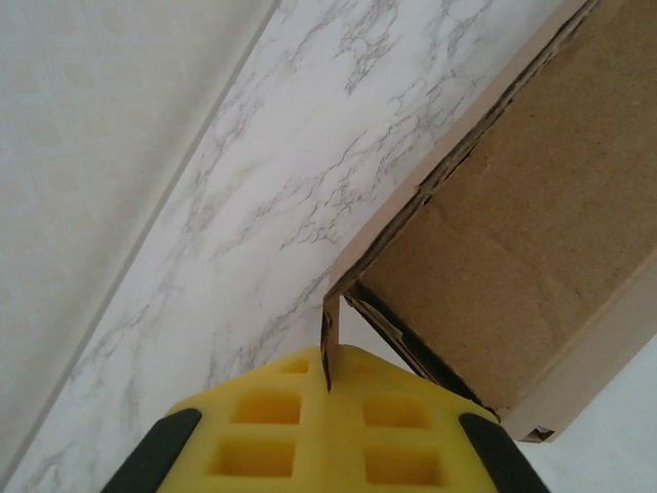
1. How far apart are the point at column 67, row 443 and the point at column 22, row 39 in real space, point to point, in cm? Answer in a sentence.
The point at column 67, row 443 and the point at column 22, row 39 sit about 37.4 cm from each other.
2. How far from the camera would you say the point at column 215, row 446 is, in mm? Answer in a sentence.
The point at column 215, row 446 sits 57 mm from the camera.
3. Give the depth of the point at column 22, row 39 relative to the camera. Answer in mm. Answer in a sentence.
The point at column 22, row 39 is at a depth of 338 mm.
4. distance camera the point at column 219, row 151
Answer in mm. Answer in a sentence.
The point at column 219, row 151 lies at roughly 432 mm from the camera.
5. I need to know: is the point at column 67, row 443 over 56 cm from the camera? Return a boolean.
false
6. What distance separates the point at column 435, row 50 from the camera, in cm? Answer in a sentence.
The point at column 435, row 50 has a depth from the camera of 33.3 cm.
